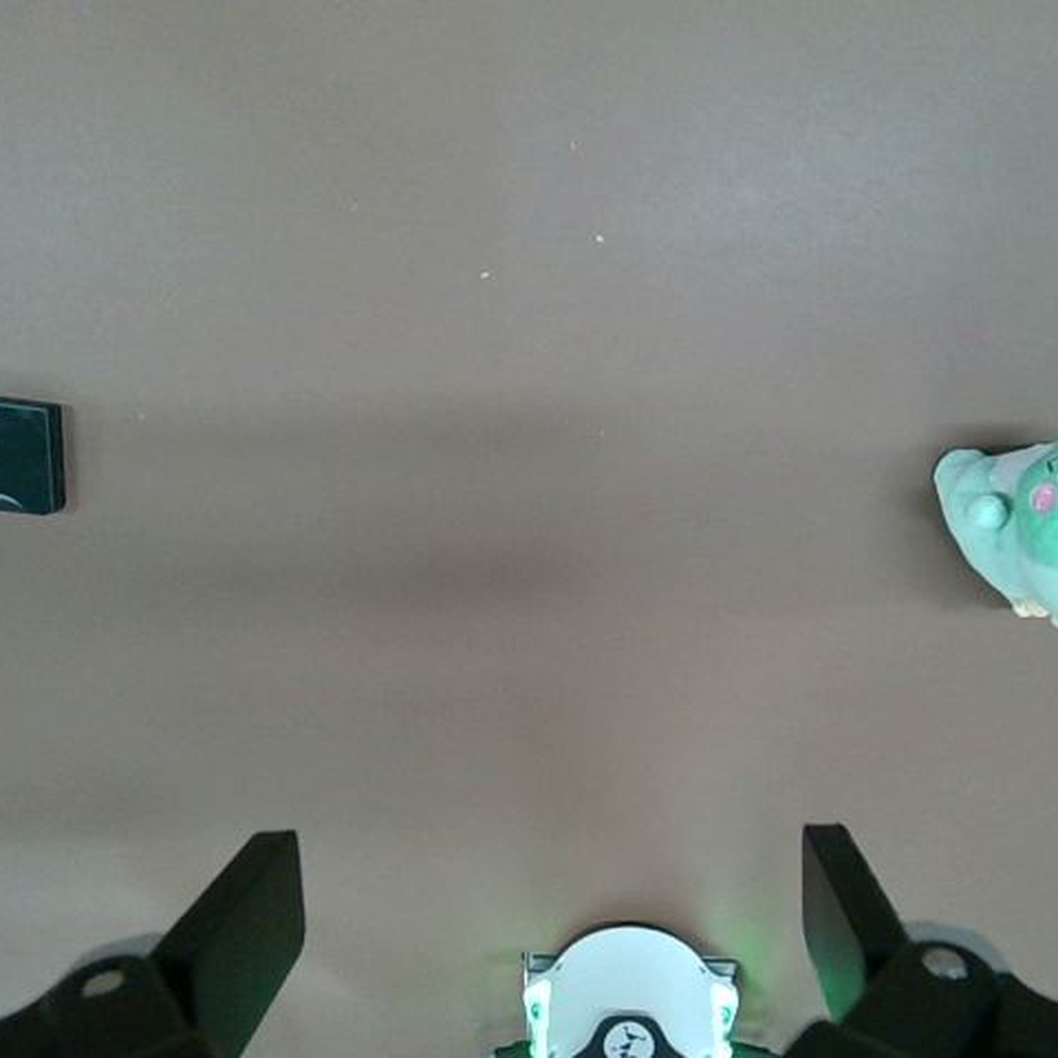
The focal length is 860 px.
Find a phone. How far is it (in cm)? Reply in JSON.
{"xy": [7, 457], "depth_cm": 61.8}
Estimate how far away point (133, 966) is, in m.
0.108
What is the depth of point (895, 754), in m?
0.679
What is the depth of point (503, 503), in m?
0.633
